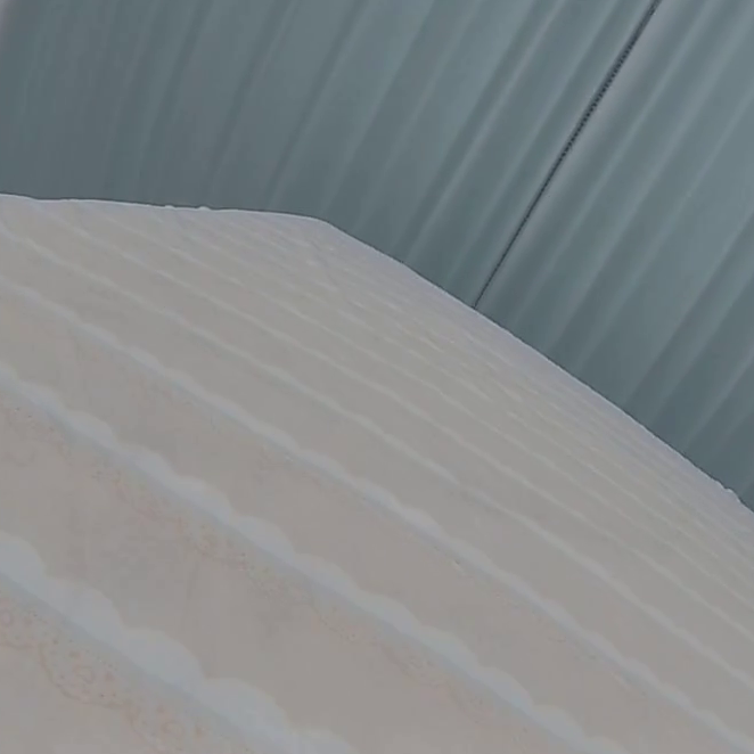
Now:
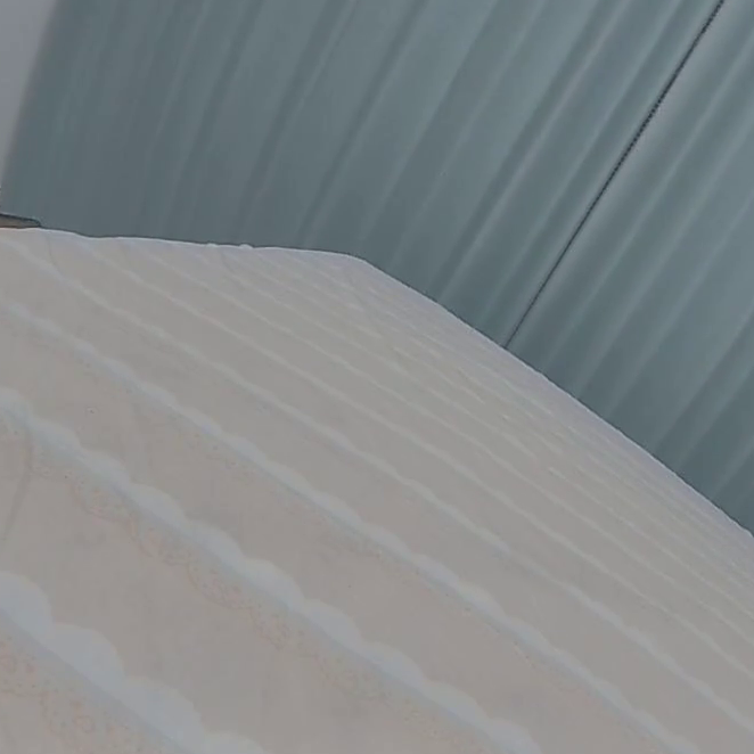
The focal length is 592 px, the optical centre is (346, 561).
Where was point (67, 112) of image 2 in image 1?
[28, 87]
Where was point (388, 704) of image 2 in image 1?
[316, 610]
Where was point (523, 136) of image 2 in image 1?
[485, 95]
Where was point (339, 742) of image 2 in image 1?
[261, 641]
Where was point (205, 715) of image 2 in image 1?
[124, 612]
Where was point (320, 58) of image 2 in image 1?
[280, 24]
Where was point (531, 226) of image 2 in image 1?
[495, 184]
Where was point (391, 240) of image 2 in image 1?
[355, 203]
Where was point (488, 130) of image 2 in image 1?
[450, 90]
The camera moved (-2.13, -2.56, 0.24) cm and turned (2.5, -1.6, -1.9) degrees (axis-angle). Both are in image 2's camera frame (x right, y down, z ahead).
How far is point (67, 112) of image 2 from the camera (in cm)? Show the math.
Match in image 1: (28, 87)
Lens distortion: too large to triangulate
Depth ≈ 141.6 cm
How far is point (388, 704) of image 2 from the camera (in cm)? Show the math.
Match in image 1: (316, 610)
Lens distortion: small
Corrected for the turn = (316, 610) rotated by (-2.5, 1.6, 1.9) degrees = (330, 635)
Parallax in y = 635 − 704 = -69 px
Pixels from centre = 635 − 561 = 74 px
Depth = (focal length × move down − pixels from centre × move ahead) ÷ parallax = (592 × (-2.56) − 74 × 0.24) ÷ (-69) = (-1515.52 − 17.76) ÷ (-69) = -1533.28 ÷ (-69) = 22.2 cm
